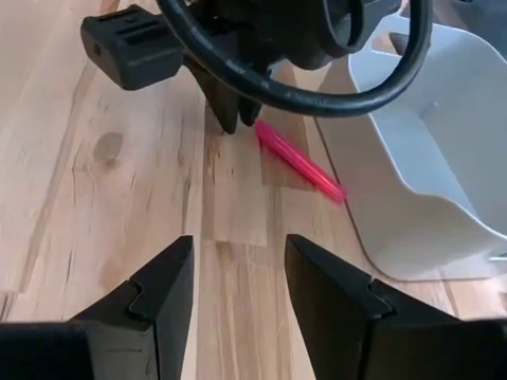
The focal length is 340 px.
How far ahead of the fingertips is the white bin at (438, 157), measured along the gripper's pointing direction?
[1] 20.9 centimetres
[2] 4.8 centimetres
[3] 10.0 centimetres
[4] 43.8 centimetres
1
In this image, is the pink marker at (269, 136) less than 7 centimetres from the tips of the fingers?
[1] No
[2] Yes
1
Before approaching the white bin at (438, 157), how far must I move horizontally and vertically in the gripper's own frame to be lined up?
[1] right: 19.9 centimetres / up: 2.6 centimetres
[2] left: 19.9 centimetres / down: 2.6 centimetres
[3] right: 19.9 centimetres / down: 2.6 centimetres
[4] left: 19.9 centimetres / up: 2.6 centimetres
3
